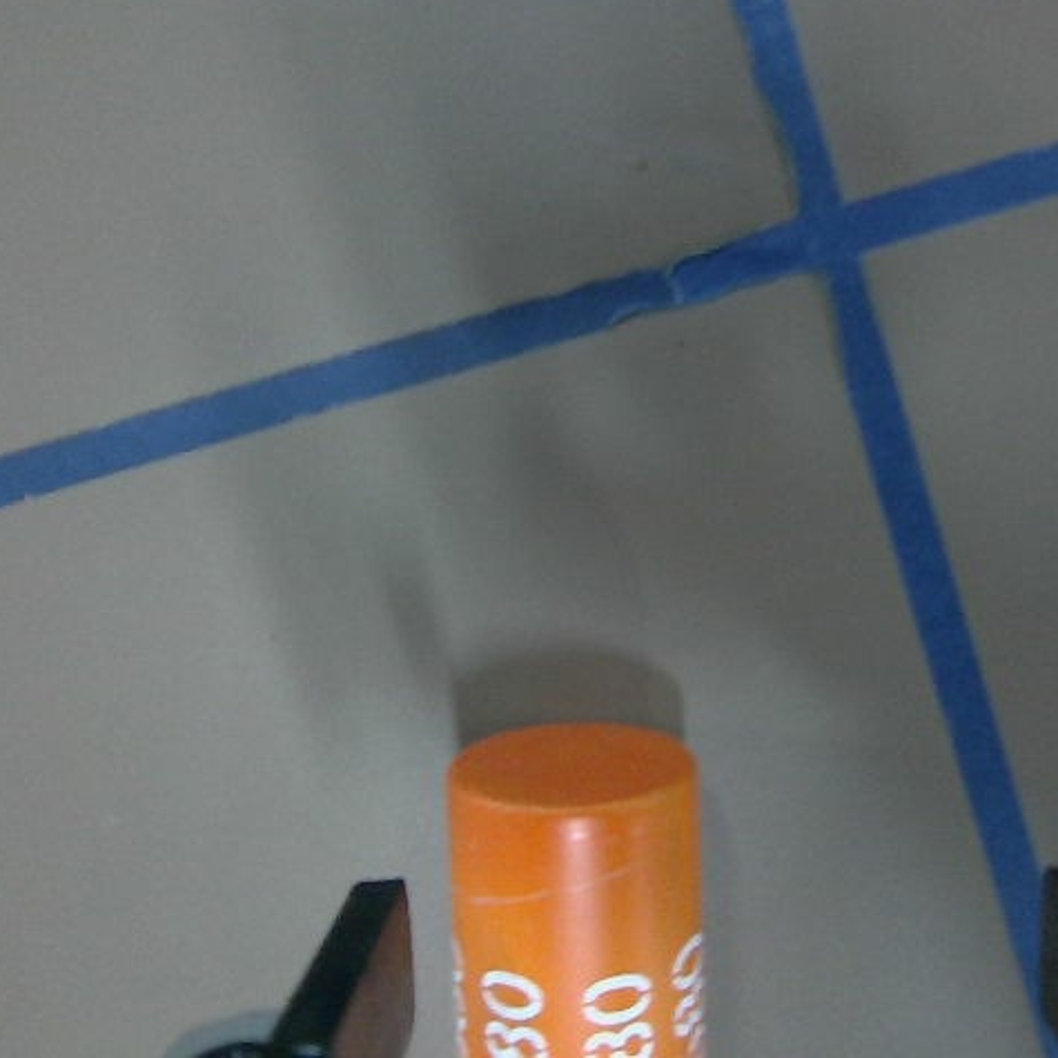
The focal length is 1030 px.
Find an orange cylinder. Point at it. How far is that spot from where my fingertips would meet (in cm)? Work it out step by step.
Where the fingertips would meet: pixel (716, 897), depth ≈ 16.0 cm
Orange cylinder: pixel (573, 814), depth ≈ 17.1 cm
Forward = object depth − fingertip depth = 17.1 − 16.0 = 1.1 cm
Right of the fingertips ≈ -2.3 cm
Down from the fingertips ≈ -1.0 cm
Straight-line distance = √(forward² + right² + down²) = √(1.1² + (-2.3)² + (-1.0)²) = 2.7 cm
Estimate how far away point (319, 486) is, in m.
0.207
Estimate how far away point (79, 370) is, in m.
0.204
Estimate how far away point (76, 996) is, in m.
0.221
